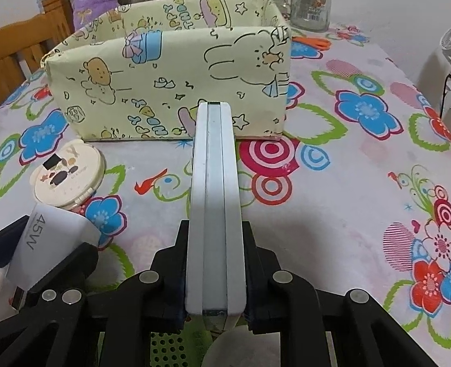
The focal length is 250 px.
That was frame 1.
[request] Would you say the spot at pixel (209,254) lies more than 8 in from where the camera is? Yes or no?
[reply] no
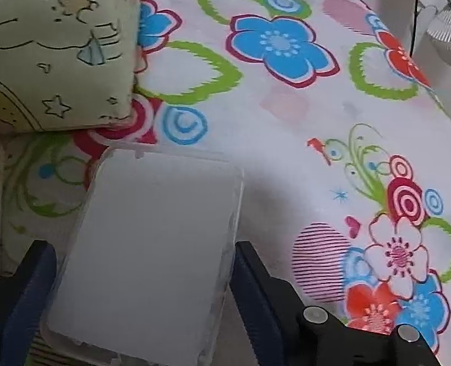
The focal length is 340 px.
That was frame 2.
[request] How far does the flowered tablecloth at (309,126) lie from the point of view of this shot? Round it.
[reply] 7 in
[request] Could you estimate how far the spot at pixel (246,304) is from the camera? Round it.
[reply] 4 in
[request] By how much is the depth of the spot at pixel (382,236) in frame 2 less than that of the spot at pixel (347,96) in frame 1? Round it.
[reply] 4 in
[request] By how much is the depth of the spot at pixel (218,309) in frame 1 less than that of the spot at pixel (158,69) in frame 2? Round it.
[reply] 5 in
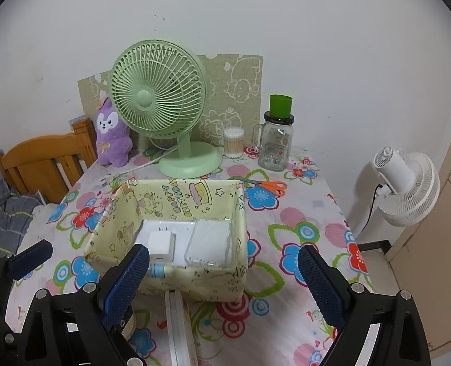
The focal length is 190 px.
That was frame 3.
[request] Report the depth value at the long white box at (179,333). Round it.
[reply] 6 in
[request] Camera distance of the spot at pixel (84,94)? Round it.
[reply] 19 in
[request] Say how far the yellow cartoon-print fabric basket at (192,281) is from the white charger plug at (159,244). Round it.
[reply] 4 in
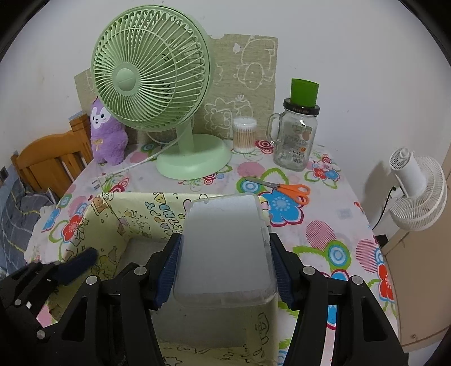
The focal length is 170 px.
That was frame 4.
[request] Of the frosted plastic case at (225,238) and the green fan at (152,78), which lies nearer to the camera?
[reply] the frosted plastic case
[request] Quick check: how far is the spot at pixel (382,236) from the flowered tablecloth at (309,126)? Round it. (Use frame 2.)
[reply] 3 in
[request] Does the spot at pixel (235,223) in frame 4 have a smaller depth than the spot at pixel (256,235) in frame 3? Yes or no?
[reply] yes
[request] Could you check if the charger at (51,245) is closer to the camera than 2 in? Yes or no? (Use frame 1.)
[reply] no
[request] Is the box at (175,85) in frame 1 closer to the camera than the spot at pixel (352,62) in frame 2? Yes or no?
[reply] yes
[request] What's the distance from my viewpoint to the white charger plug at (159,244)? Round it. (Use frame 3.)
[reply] 11 in
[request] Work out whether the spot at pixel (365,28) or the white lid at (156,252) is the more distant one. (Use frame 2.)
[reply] the spot at pixel (365,28)
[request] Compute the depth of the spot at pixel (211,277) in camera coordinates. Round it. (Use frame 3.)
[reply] 7 in
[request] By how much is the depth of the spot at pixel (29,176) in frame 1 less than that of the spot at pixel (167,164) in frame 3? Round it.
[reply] 11 in
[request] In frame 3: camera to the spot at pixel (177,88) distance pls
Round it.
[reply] 12 in
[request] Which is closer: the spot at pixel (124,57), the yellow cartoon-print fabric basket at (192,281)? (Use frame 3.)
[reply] the yellow cartoon-print fabric basket at (192,281)
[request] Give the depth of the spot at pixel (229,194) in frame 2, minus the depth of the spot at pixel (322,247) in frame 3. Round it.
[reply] -7 in
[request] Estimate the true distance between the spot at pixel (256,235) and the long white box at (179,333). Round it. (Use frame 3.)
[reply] 8 in
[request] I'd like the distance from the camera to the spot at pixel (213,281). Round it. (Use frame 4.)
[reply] 3 in
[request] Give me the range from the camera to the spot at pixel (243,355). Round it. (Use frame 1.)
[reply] 4 in
